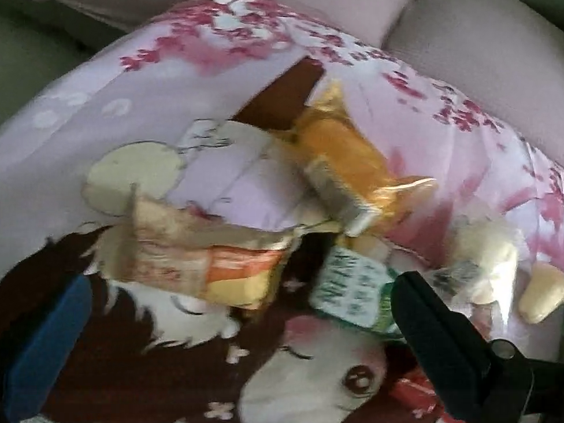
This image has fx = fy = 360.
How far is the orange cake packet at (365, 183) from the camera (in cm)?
22.7
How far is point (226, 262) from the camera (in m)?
0.17
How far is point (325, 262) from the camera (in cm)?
20.2
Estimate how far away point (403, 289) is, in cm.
9.8
